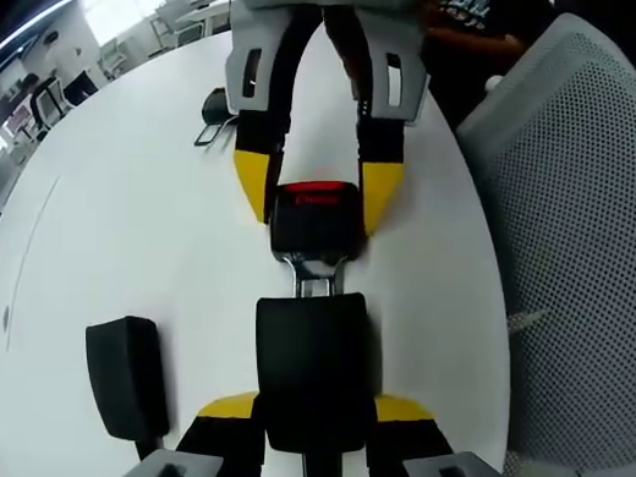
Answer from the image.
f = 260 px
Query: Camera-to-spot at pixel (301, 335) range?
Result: 9.8 cm.
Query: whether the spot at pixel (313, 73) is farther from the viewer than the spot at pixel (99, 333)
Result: Yes.
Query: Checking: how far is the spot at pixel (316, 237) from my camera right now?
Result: 13.6 cm.
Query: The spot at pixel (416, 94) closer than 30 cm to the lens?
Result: Yes.
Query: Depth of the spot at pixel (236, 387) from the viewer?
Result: 12.0 cm.
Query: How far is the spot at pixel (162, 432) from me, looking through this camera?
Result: 9.8 cm.
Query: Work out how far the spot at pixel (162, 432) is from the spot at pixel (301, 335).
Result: 11.0 cm.
